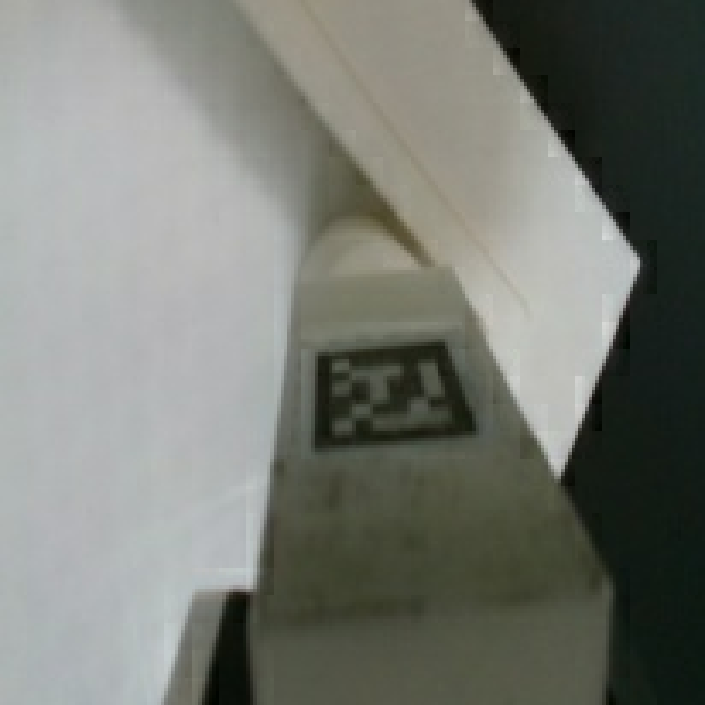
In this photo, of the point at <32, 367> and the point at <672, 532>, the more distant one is the point at <672, 532>.
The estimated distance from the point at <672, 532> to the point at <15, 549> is 187 mm.
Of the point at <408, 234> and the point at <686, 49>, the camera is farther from the point at <686, 49>.
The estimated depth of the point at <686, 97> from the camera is 151 mm.
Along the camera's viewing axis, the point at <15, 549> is 136 mm out.
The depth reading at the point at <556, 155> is 118 mm.
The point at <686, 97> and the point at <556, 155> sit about 61 mm from each other.
